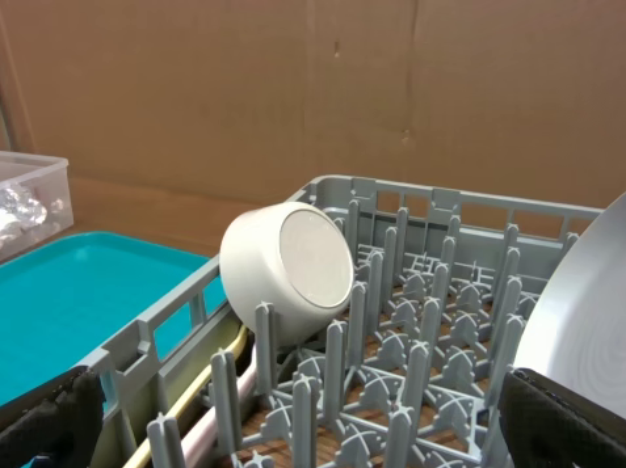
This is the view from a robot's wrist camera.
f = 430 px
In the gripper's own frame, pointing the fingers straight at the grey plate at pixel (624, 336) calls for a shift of 18 centimetres to the right and 8 centimetres down.
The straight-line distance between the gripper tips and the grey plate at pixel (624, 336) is 23 centimetres.
